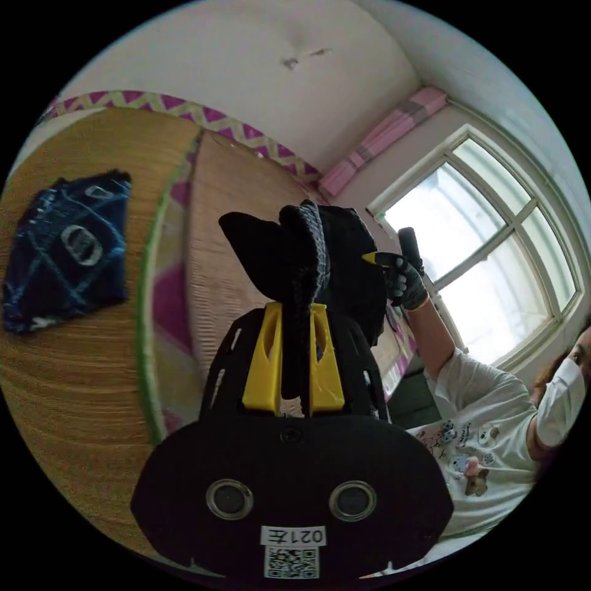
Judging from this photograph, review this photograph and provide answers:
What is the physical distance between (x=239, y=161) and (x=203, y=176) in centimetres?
55.5

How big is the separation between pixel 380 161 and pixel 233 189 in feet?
6.123

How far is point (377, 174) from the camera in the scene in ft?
5.206

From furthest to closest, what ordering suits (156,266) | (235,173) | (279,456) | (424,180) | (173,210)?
1. (424,180)
2. (235,173)
3. (173,210)
4. (156,266)
5. (279,456)

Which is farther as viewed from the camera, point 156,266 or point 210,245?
point 210,245

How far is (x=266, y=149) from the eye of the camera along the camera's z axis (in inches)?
58.47

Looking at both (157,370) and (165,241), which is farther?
(165,241)

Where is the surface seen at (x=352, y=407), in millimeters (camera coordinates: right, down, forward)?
(22, 43, 57)

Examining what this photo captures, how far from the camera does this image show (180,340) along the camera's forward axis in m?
0.266

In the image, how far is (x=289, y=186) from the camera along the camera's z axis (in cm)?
128.0

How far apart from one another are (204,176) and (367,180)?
72.39 inches

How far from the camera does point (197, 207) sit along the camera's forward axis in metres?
0.451

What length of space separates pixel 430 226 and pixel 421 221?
0.114 metres

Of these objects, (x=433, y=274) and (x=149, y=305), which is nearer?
(x=149, y=305)

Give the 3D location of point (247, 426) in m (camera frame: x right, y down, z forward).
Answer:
(-0.016, 0.043, 0.047)

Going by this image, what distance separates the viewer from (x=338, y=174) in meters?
1.736

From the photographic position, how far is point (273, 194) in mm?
943

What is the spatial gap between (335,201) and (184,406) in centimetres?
230.3

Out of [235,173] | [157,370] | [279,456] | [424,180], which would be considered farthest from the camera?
[424,180]

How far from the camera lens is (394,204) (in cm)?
162.2

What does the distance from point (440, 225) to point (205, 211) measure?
2055mm

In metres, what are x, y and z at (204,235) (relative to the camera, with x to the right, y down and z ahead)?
(-0.240, -0.159, 0.414)

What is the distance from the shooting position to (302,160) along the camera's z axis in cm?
174.0
